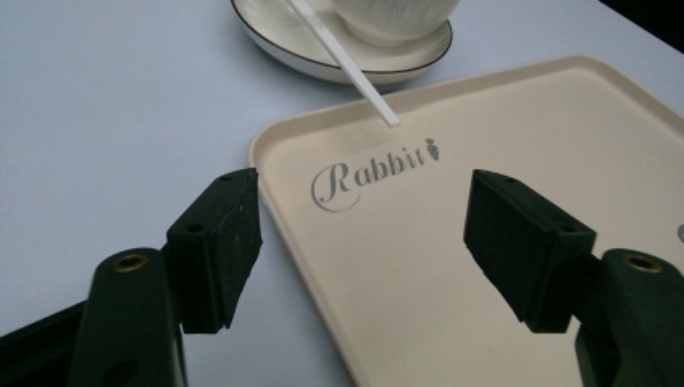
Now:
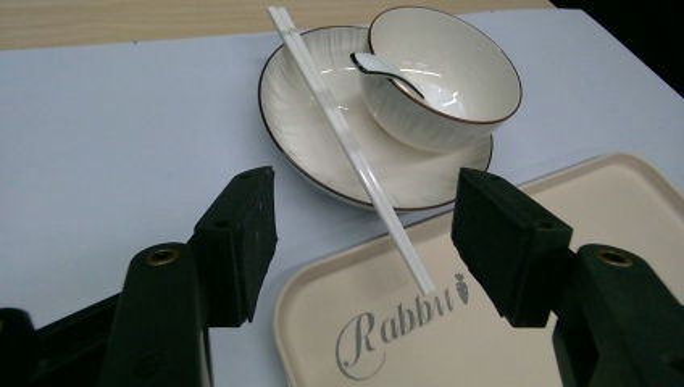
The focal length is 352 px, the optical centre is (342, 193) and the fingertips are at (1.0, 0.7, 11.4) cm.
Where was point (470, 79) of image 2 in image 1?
out of view
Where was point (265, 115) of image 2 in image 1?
[240, 13]
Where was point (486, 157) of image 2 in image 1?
[446, 41]
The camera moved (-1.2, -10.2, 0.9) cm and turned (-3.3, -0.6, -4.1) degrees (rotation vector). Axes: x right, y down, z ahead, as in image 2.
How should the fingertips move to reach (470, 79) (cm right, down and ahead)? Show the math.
Match in image 1: out of view, so can't triangulate
Depth ≈ 27.4 cm
Right of the camera = (x − centre x) × depth ÷ focal length = (470 − 342) × 27.4 ÷ 352 = 10.0 cm
Down from the camera = (y − centre y) × depth ÷ focal length = (79 − 193) × 27.4 ÷ 352 = -8.9 cm
Offset = (right, down, depth) − fingertips = (10.0, -8.9, 27.4) − (1.0, 0.7, 11.4) = (9.0, -9.6, 16.0) cm
Between the fingers? no
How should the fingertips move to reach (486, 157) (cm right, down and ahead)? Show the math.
Match in image 1: (446, 41)
Lens distortion: small
Without the rotation = (446, 41) rotated by (3.3, 0.6, 4.1) degrees = (465, 24)
Disparity in y = 24 − 157 = -133 px
Pixels from centre = 24 − 193 = -169 px
Depth = (focal length × move down − pixels from centre × move ahead) ÷ disparity = (352 × (-10.2) − (-169) × 0.9) ÷ (-133) = (-3590.4 − (-152.1)) ÷ (-133) = -3438.3 ÷ (-133) = 25.9 cm
Right of the camera = (x − centre x) × depth ÷ focal length = (486 − 342) × 25.9 ÷ 352 = 10.6 cm
Down from the camera = (y − centre y) × depth ÷ focal length = (157 − 193) × 25.9 ÷ 352 = -2.6 cm
Offset = (right, down, depth) − fingertips = (10.6, -2.6, 25.9) − (1.0, 0.7, 11.4) = (9.6, -3.3, 14.5) cm
Between the fingers? no
